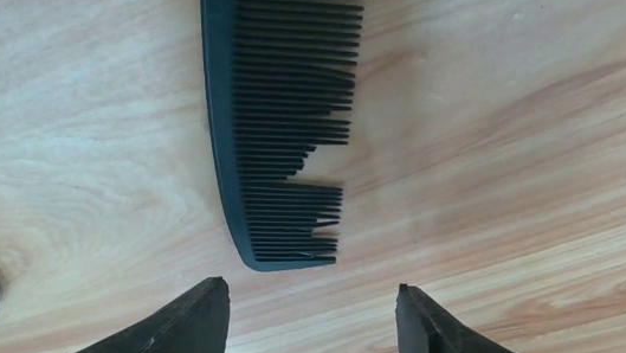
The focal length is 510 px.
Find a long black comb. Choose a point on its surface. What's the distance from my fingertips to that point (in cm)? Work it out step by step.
Where the fingertips would meet: pixel (310, 291), depth ~ 14.9 cm
Long black comb: pixel (282, 21), depth ~ 11.5 cm
Ahead = object depth - fingertip depth = 11.5 - 14.9 = -3.4 cm
Right of the fingertips ~ -0.5 cm
Down from the fingertips ~ -6.5 cm
Distance = sqrt(ahead**2 + right**2 + down**2) = sqrt((-3.4)**2 + (-0.5)**2 + (-6.5)**2) = 7.4 cm
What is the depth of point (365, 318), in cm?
18.8
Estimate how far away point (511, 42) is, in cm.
12.1
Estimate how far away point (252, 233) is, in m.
0.154
